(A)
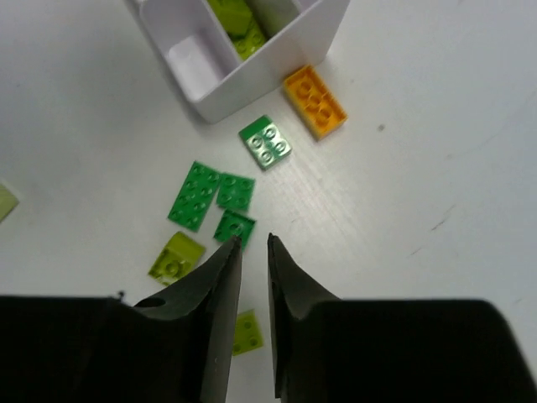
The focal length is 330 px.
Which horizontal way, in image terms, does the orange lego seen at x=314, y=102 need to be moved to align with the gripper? left
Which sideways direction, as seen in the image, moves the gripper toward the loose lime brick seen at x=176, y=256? left
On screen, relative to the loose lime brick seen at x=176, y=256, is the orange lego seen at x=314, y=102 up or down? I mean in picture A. up
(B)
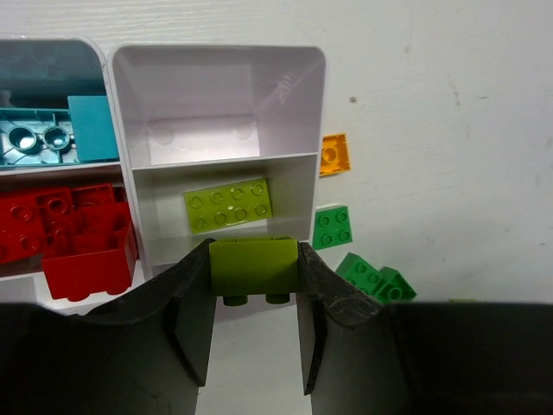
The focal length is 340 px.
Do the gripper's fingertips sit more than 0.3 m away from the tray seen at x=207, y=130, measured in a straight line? no
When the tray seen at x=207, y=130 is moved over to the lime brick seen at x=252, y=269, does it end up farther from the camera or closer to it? closer
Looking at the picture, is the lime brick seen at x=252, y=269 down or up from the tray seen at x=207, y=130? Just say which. down
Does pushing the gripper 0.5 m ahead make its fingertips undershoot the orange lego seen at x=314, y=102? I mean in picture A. no
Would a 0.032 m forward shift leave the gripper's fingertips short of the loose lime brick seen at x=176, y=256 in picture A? yes
